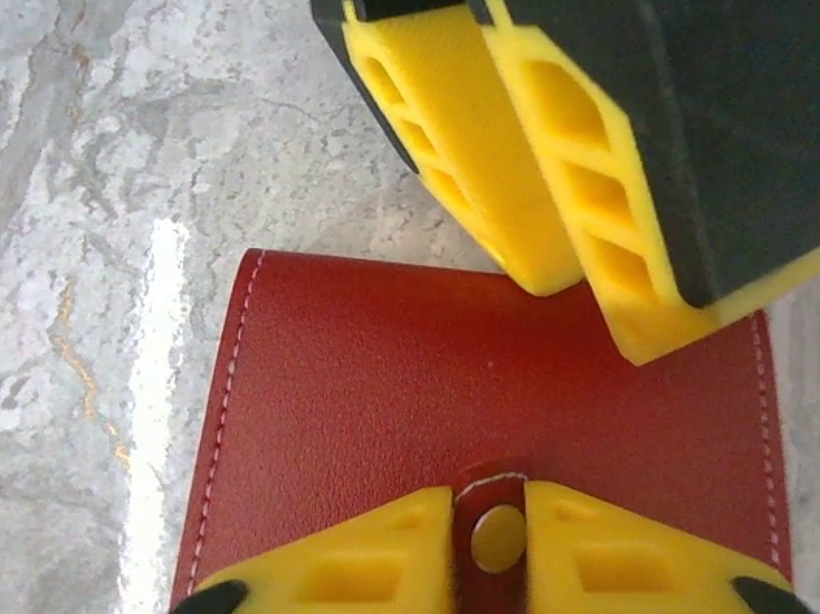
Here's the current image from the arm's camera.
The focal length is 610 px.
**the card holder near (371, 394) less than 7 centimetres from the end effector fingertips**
Yep.

